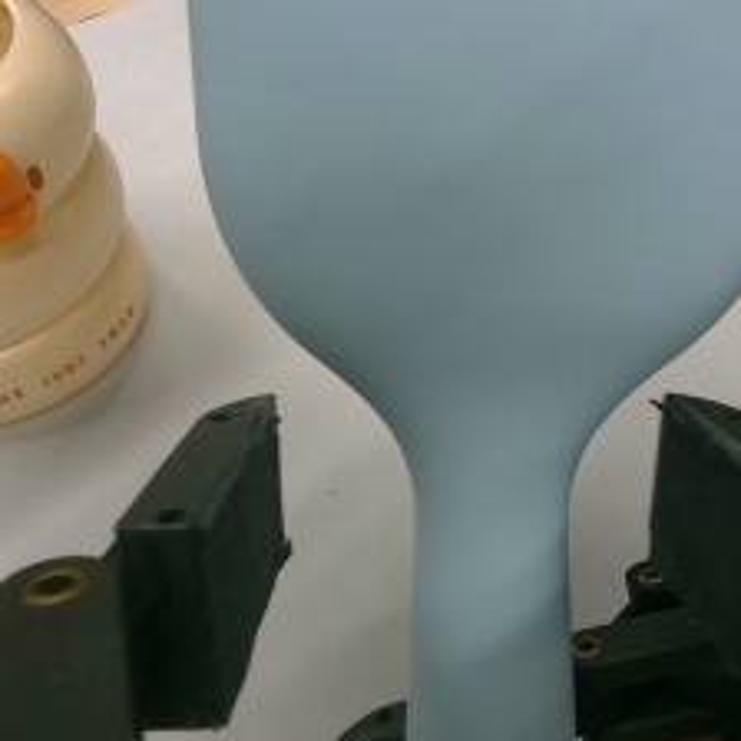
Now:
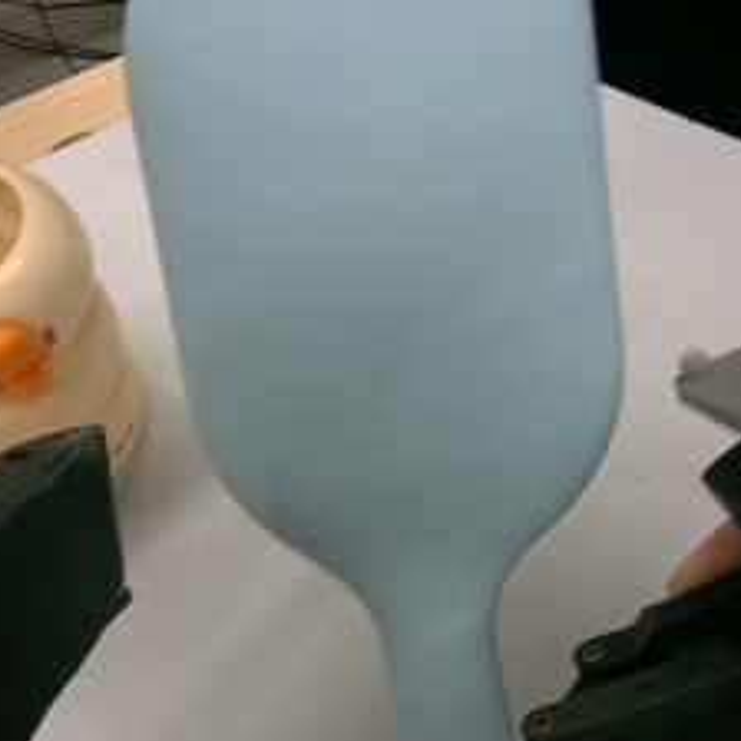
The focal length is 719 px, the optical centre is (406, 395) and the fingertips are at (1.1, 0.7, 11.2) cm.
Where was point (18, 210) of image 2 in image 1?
[10, 31]
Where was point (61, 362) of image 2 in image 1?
[48, 214]
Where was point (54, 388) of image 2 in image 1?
[40, 245]
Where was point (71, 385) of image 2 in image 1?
[60, 245]
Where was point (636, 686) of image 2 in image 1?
[697, 619]
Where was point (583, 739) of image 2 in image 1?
[636, 671]
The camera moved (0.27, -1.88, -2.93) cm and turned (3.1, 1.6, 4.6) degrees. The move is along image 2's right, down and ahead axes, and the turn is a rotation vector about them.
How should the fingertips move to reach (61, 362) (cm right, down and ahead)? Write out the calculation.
In image 1: (48, 214)
Lens distortion: small
With the camera's turn undone = (48, 214) rotated by (-3.1, -1.6, -4.6) degrees = (15, 283)
Parallax in y = 283 - 362 = -79 px
Pixels from centre = 283 - 395 = -112 px
Depth = (focal length × move down - pixels from centre × move ahead) / parallax = (719 × (-1.88) - (-112) × (-2.93)) / (-79) = (-1351.72 - 328.16) / (-79) = -1679.88 / (-79) = 21.3 cm
Right of the camera = (x - centre x) × depth / focal length = (61 - 406) × 21.3 / 719 = -10.2 cm
Down from the camera = (y - centre y) × depth / focal length = (362 - 395) × 21.3 / 719 = -1.0 cm
From the fingertips = (right, down, depth) - fingertips = (-10.2, -1.0, 21.3) - (1.1, 0.7, 11.2) = (-11.3, -1.7, 10.1) cm
Between the fingers? no
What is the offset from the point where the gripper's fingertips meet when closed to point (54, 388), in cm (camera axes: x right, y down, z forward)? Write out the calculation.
In image 1: (40, 245)
Lens distortion: small
With the camera's turn undone = (40, 245) rotated by (-3.1, -1.6, -4.6) degrees = (8, 314)
Parallax in y = 314 - 388 = -74 px
Pixels from centre = 314 - 395 = -81 px
Depth = (focal length × move down - pixels from centre × move ahead) / parallax = (719 × (-1.88) - (-81) × (-2.93)) / (-74) = (-1351.72 - 237.33) / (-74) = -1589.05 / (-74) = 21.5 cm
Right of the camera = (x - centre x) × depth / focal length = (54 - 406) × 21.5 / 719 = -10.5 cm
Down from the camera = (y - centre y) × depth / focal length = (388 - 395) × 21.5 / 719 = -0.2 cm
From the fingertips = (right, down, depth) - fingertips = (-10.5, -0.2, 21.5) - (1.1, 0.7, 11.2) = (-11.6, -0.9, 10.3) cm
Between the fingers? no
